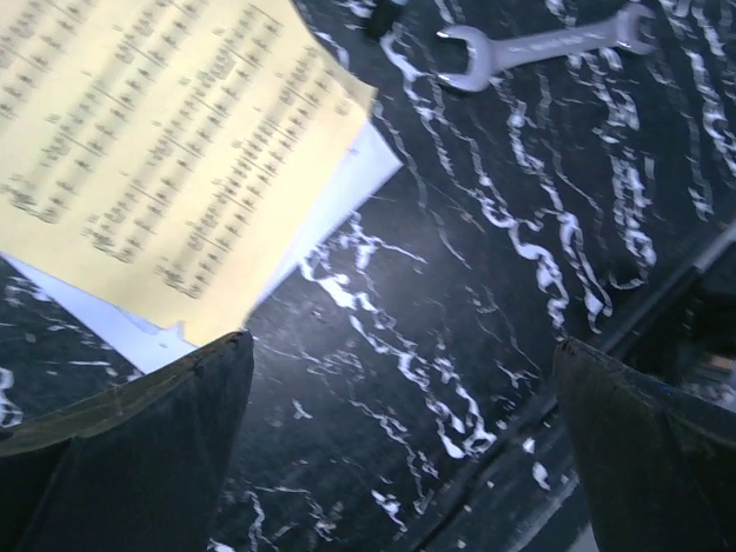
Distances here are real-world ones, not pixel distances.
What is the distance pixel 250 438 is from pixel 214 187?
6.28 inches

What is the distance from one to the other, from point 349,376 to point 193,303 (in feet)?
0.373

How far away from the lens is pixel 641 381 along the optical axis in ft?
0.322

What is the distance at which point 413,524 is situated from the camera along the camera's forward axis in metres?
0.387

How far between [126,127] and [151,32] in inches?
2.16

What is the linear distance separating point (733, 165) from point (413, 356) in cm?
40.7

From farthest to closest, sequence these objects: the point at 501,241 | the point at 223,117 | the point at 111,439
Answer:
the point at 501,241 → the point at 223,117 → the point at 111,439

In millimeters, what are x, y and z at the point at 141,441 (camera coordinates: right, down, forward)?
(-39, 29, 91)

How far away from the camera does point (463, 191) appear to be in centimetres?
37.8

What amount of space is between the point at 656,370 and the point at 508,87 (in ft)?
0.988

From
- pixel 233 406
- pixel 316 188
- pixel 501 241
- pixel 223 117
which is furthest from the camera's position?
pixel 501 241

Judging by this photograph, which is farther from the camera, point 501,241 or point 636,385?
point 501,241

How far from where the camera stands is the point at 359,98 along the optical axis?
0.340 metres

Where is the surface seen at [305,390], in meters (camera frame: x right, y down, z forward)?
(-0.041, 0.077, 0.344)

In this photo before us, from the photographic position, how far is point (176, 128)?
0.987 feet

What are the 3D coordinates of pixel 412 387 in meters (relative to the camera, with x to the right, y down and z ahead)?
(0.034, 0.083, 0.376)

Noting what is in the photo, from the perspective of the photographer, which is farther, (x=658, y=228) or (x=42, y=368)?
(x=658, y=228)

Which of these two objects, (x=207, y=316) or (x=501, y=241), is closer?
(x=207, y=316)

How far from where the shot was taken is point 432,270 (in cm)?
37.3

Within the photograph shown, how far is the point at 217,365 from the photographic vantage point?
0.126 metres

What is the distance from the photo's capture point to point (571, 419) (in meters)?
0.129

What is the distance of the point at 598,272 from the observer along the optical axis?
43.7cm

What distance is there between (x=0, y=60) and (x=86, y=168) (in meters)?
0.062
